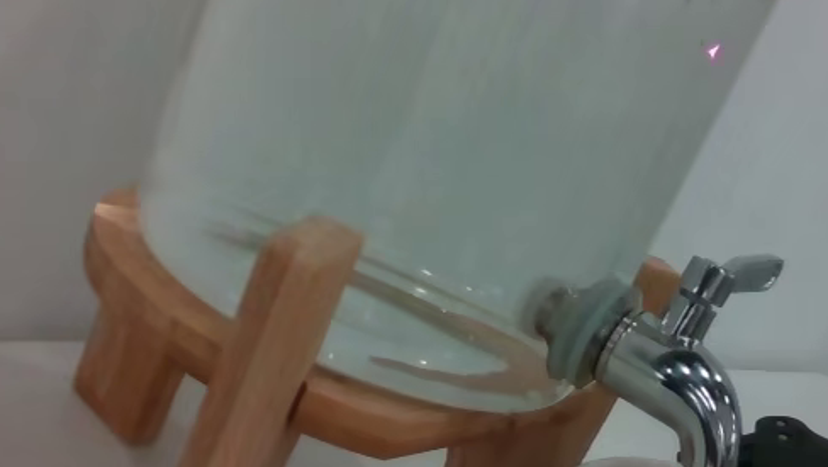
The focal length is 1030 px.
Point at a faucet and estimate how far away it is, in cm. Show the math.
Location: (652, 360)
Edge pixels: (531, 321), (721, 365)
Span in the image = √((721 − 531)² + (365 − 321)²) = 195 px
True span ≈ 5.1 cm
Depth = focal length × true span / span in the image = 1030 × 5.1 / 195 = 26.9 cm
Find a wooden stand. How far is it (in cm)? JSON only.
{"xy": [155, 335], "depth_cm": 25.0}
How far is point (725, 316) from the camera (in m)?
0.74
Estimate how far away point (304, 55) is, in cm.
26.1
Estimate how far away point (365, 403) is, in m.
0.25
